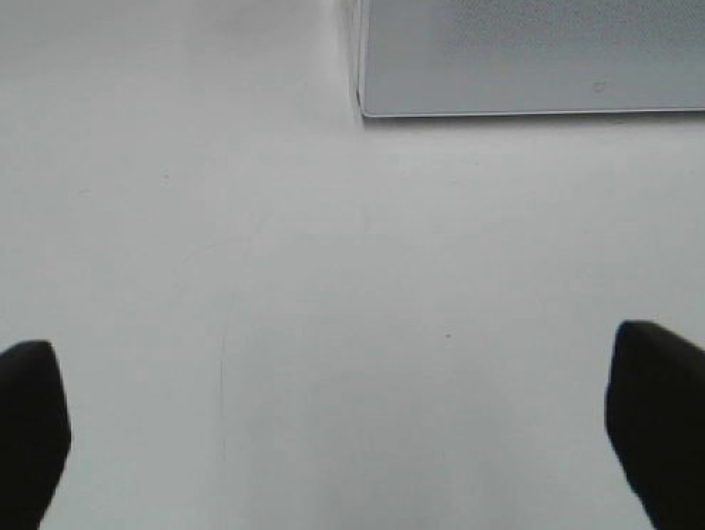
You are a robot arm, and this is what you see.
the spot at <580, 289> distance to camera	448 millimetres
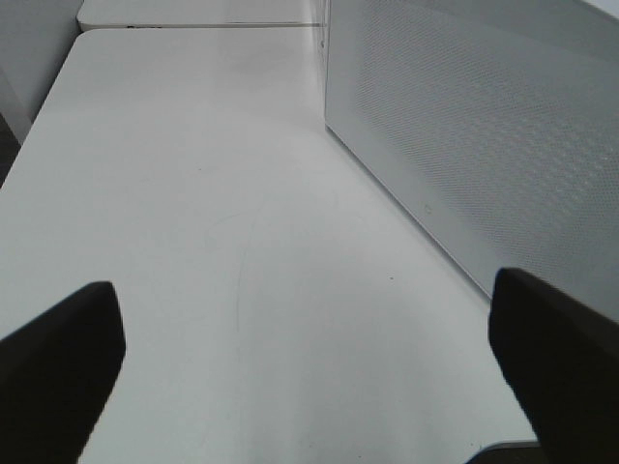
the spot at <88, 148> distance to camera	509 millimetres
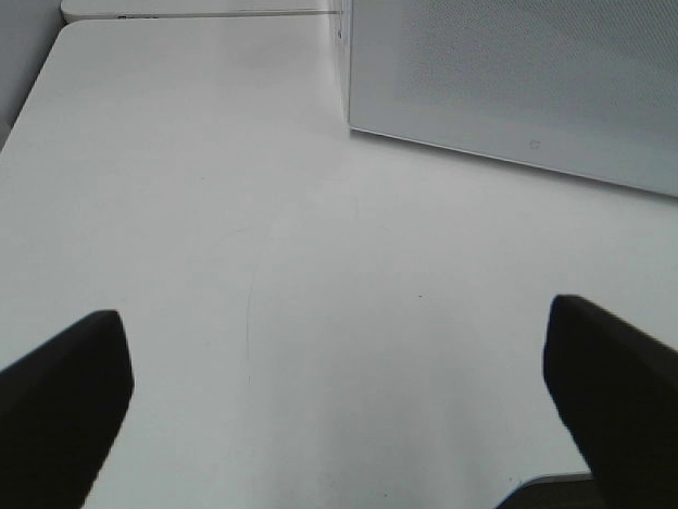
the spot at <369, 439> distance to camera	357 millimetres
